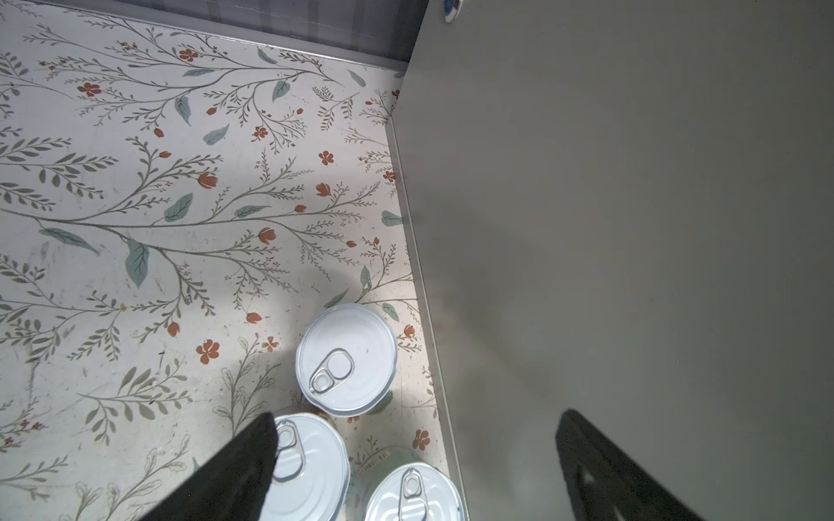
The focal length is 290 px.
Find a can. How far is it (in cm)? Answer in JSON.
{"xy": [345, 353], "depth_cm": 21.7}
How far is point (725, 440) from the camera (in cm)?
9.7
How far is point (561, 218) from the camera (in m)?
0.15
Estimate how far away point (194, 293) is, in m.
0.25
